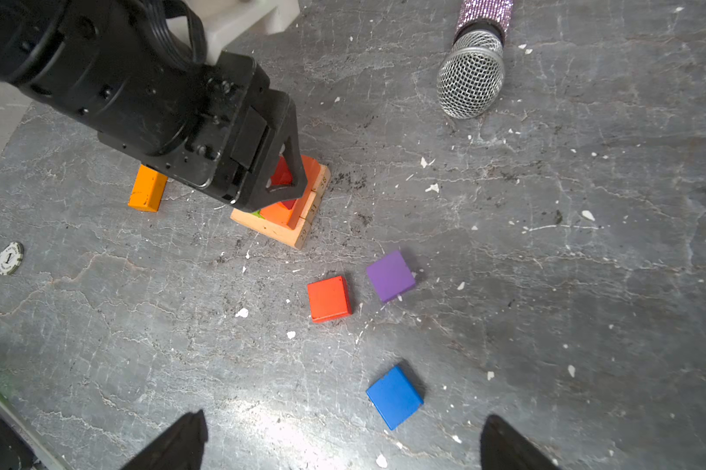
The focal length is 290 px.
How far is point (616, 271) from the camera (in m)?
0.20
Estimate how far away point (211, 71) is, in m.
0.15
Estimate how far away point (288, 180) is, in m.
0.22
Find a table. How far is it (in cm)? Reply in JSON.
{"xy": [620, 316], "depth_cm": 19.5}
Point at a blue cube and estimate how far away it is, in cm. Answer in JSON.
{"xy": [394, 396], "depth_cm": 20.5}
